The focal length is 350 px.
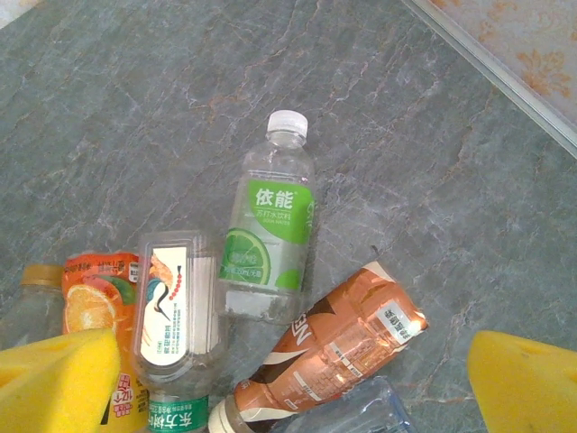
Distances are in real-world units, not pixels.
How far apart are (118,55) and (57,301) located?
0.853 feet

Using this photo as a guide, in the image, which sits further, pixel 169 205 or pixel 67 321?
pixel 169 205

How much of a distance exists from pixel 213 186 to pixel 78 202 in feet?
0.448

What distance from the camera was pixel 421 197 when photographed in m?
0.287

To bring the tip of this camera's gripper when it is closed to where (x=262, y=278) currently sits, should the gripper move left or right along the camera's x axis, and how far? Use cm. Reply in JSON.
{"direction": "left", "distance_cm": 2.0}

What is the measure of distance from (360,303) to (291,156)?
0.118m

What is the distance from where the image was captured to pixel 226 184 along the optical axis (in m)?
0.318

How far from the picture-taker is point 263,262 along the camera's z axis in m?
0.236

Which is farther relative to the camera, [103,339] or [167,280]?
[167,280]

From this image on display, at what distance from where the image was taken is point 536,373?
6.9cm

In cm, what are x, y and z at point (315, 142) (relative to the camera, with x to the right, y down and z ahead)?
(2.0, -6.4, 31.5)

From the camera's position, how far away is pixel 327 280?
0.282 m

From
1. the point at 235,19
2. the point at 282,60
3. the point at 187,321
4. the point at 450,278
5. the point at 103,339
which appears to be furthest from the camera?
the point at 235,19

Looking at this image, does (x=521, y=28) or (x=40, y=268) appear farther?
(x=521, y=28)

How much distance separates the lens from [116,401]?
0.765 feet

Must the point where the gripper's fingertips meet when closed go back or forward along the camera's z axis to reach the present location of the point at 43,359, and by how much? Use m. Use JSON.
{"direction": "back", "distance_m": 0.022}

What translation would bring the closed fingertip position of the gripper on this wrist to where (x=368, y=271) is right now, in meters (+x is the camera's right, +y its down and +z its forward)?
(0.049, 0.002, 0.135)

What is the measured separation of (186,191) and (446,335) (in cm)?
24.6

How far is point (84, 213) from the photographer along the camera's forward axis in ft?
1.095

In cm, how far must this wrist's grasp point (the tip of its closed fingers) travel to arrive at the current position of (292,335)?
14.5

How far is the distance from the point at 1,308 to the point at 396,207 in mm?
367

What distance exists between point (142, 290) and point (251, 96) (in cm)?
20.1

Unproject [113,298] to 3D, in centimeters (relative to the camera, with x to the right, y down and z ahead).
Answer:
(-12.7, 6.0, 24.8)

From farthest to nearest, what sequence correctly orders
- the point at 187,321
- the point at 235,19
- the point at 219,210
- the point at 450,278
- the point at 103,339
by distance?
the point at 235,19 > the point at 219,210 > the point at 450,278 > the point at 187,321 > the point at 103,339

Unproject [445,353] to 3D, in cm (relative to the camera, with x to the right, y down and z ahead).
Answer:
(11.2, 10.2, 25.5)

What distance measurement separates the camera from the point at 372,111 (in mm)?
314

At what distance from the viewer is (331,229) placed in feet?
0.958
